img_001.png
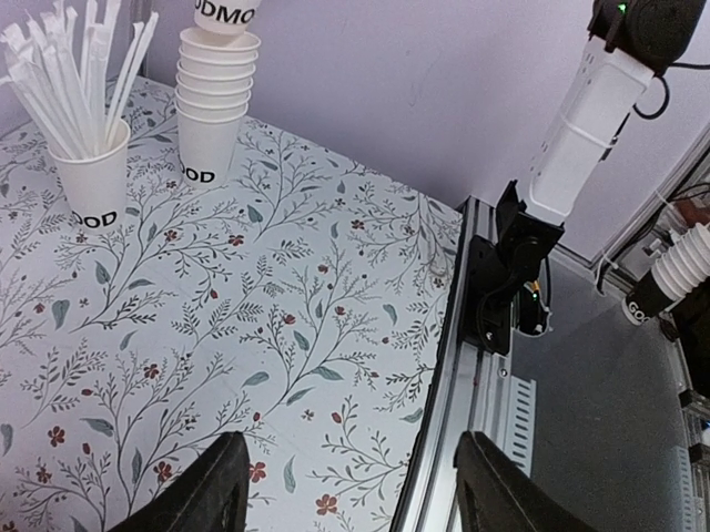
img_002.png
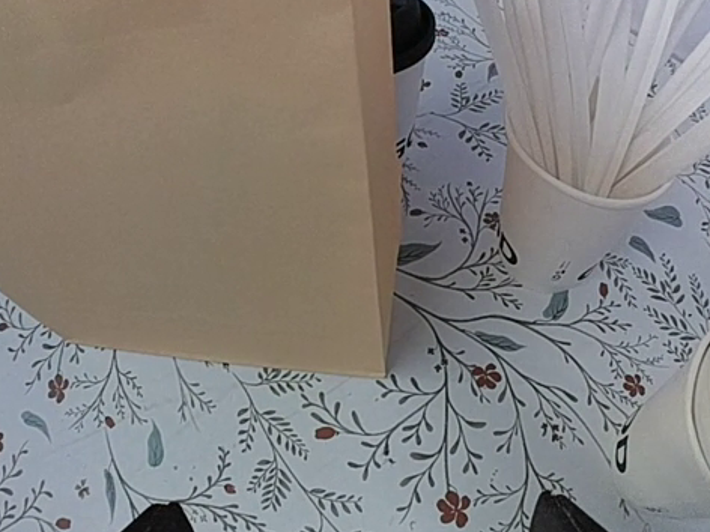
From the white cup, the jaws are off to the left as seen in the photo.
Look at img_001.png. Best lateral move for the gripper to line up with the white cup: left.
